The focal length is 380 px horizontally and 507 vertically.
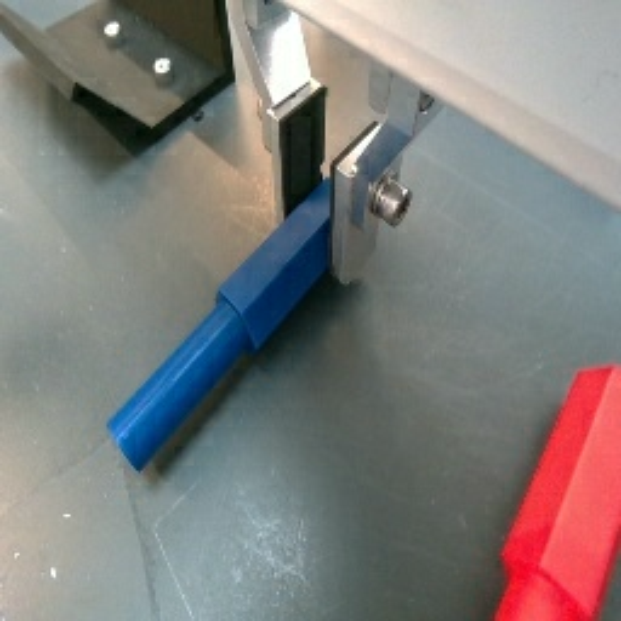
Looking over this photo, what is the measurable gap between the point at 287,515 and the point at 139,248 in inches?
4.19

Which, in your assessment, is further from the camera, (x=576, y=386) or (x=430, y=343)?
(x=430, y=343)

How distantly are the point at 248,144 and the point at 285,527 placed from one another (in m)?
0.140

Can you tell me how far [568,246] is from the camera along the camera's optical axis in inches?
6.24

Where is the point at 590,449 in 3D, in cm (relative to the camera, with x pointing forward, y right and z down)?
(10.2, 7.8, 2.8)

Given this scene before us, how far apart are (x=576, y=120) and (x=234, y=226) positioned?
133mm

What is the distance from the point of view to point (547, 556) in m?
0.091

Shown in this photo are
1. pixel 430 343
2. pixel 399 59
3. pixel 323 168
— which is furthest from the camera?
pixel 323 168

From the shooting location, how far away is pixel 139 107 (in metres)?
0.198

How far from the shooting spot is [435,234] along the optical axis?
164 millimetres

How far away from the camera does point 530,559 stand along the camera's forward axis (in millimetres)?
93

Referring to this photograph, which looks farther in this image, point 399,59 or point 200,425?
point 200,425

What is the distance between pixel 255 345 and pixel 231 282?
0.76 inches

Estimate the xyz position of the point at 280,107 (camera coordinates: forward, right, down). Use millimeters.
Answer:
(134, -8, -54)

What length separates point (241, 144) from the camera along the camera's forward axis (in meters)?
0.194

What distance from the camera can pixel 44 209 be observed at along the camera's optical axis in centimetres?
17.6

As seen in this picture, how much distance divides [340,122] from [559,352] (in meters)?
0.129

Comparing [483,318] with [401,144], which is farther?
[483,318]

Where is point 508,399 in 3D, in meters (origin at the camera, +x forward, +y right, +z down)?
(0.130, 0.070, 0.023)

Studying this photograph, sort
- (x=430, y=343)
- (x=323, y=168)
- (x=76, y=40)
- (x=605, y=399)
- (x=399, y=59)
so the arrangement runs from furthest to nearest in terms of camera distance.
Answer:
(x=76, y=40)
(x=323, y=168)
(x=430, y=343)
(x=605, y=399)
(x=399, y=59)

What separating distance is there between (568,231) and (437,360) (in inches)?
3.19

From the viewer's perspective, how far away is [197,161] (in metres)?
0.189

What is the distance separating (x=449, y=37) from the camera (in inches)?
2.52
